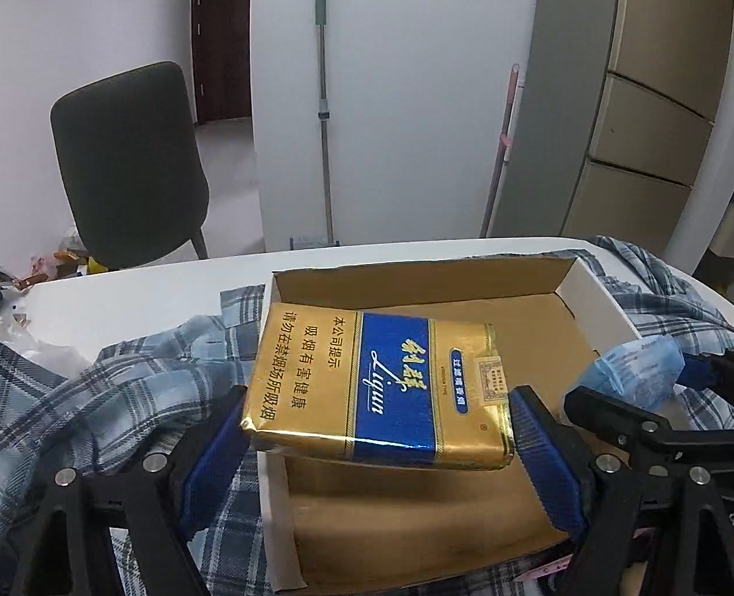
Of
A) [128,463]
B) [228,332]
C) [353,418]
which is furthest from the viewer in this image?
[228,332]

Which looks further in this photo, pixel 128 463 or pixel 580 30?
pixel 580 30

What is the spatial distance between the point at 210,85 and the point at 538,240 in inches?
153.79

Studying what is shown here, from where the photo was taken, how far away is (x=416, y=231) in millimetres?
1448

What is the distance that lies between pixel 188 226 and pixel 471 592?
3.443ft

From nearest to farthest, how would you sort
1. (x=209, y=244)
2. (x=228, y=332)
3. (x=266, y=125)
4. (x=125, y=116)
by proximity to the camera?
(x=228, y=332) < (x=125, y=116) < (x=266, y=125) < (x=209, y=244)

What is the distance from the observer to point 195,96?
3.063 meters

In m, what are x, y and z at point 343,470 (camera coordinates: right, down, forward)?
(-0.013, 0.091, 0.172)

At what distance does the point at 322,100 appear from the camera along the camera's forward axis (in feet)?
3.417

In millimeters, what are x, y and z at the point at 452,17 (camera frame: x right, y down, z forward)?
(269, -921, 874)

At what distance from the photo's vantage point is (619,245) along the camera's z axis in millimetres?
353

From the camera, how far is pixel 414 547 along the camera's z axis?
5.51 inches

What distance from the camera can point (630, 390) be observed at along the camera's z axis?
0.126 metres

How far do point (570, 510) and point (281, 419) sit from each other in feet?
0.271

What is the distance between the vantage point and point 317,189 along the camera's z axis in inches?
50.60

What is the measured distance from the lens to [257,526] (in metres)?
0.149

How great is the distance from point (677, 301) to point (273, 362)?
343 millimetres

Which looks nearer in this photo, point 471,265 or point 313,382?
point 313,382

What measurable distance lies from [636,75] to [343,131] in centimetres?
95.2

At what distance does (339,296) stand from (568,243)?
29.4 cm

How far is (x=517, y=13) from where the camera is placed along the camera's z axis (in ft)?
2.769

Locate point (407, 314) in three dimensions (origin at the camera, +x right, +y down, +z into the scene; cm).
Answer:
(2.9, 1.2, 25.5)

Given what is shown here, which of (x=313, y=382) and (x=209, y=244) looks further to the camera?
(x=209, y=244)
